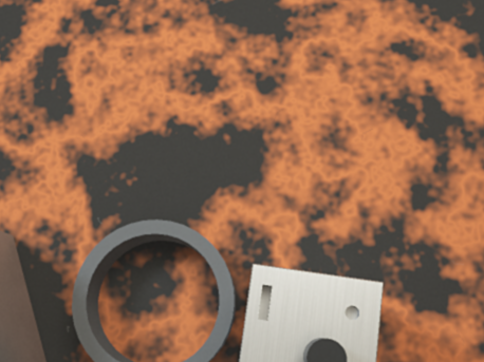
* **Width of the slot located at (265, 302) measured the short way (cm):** 0.4 cm
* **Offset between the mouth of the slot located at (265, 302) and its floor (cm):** 0.7 cm
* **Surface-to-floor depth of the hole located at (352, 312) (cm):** 0.4 cm
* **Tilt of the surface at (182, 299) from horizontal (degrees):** 0°
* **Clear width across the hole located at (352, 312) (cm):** 0.6 cm
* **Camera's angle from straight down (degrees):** 16°
